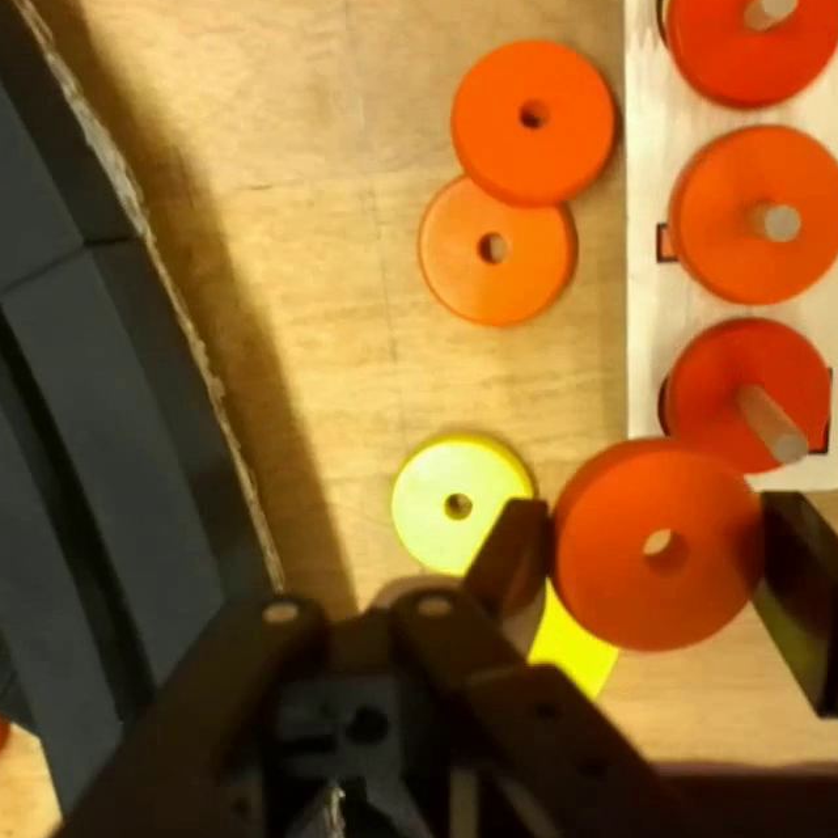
Q: I'm curious how wide the orange disc at column 621, row 571 is.
A: About 0.03 metres
Q: The orange disc at column 621, row 571 and the yellow disc at column 453, row 474: distance?
A: About 0.09 metres
Q: Which is at less depth: the orange disc at column 621, row 571 or the red disc at column 715, row 389?
A: The orange disc
